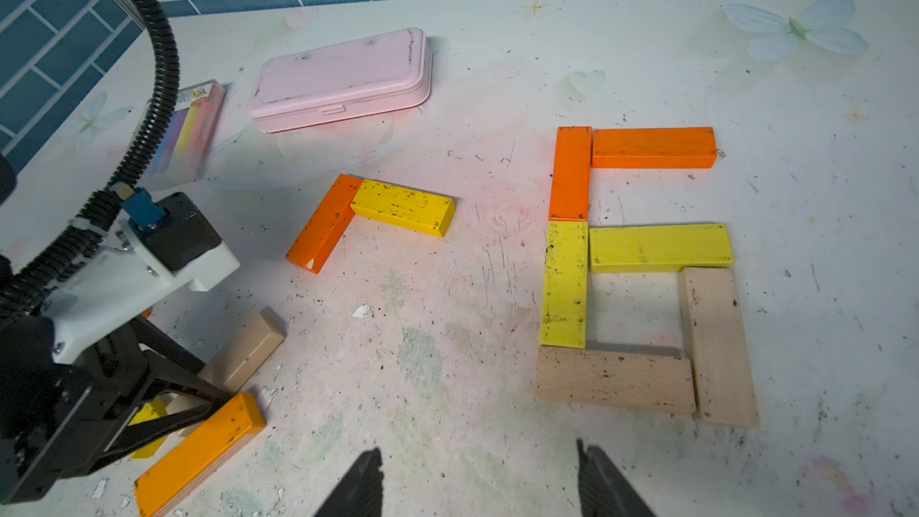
Q: Is the orange block at (317, 241) within a radius of 66 centimeters around the gripper fingertips?
1: Yes
2: No
A: 1
Q: Straight-line distance, gripper fingertips to the yellow block at (639, 250)?
1: 36 centimeters
2: 20 centimeters
3: 12 centimeters
A: 2
Q: Compare the pink case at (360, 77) and the orange bar at (635, 146): which is nearer the fingertips?
1: the orange bar
2: the pink case
A: 1
